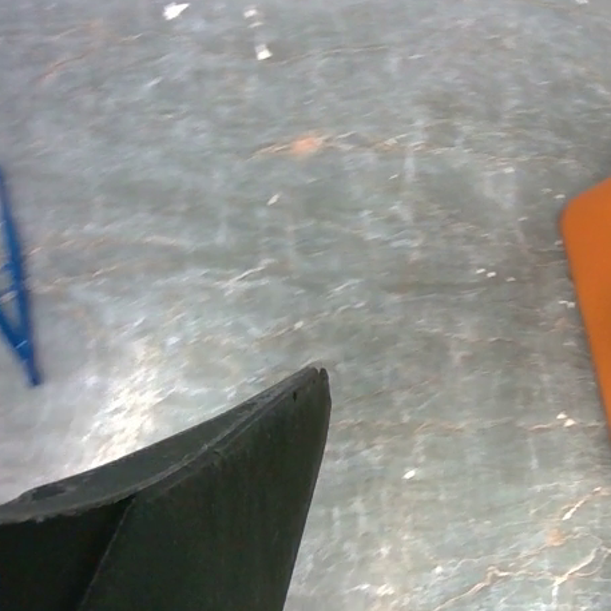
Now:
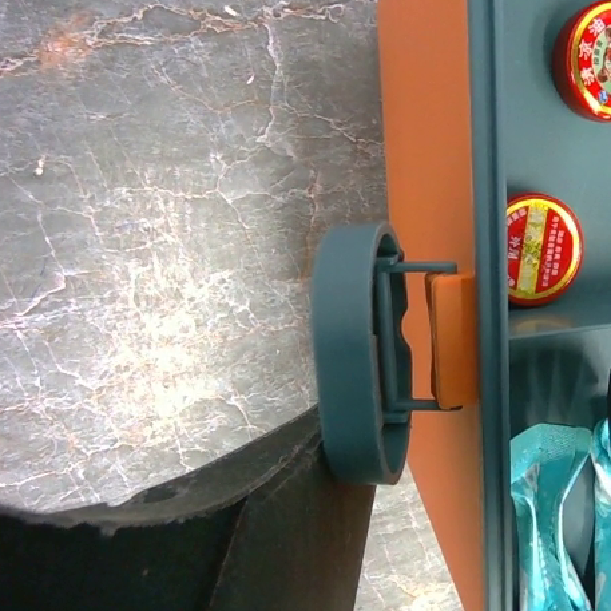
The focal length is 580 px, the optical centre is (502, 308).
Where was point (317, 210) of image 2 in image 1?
[416, 254]
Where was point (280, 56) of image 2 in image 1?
[412, 168]
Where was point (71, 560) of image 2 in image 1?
on the gripper
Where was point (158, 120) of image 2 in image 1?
[341, 188]
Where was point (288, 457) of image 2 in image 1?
on the gripper
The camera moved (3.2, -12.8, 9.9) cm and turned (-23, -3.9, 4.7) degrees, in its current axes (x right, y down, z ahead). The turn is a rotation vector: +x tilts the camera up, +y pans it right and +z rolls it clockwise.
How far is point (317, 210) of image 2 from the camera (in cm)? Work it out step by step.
Match in image 1: (416, 254)
Lens distortion: small
With the camera's turn undone = (416, 254) rotated by (23, 3.9, -4.7) degrees = (433, 4)
Parallax in y = 4 - 210 = -206 px
Pixels from centre = 4 - 308 = -304 px
Depth = (focal length * move down - pixels from centre * move ahead) / parallax = (580 * (-12.8) - (-304) * 9.9) / (-206) = (-7424 - (-3009.6)) / (-206) = -4414.4 / (-206) = 21.4 cm
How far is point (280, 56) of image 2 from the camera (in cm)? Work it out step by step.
Match in image 1: (412, 168)
Lens distortion: small
With the camera's turn undone = (412, 168) rotated by (23, 3.9, -4.7) degrees = (414, -110)
Parallax in y = -110 - 56 = -166 px
Pixels from centre = -110 - 308 = -418 px
Depth = (focal length * move down - pixels from centre * move ahead) / parallax = (580 * (-12.8) - (-418) * 9.9) / (-166) = (-7424 - (-4138.2)) / (-166) = -3285.8 / (-166) = 19.8 cm
